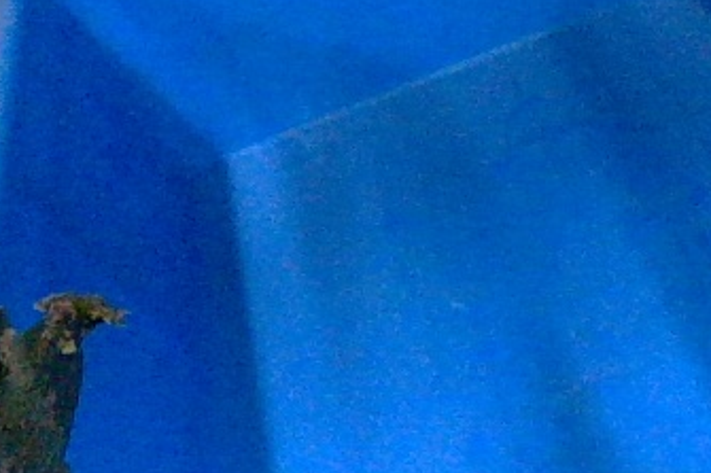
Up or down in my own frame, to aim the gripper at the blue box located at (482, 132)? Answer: Down.
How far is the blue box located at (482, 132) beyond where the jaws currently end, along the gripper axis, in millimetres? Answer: 327 millimetres.
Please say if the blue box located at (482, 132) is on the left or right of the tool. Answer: Right.
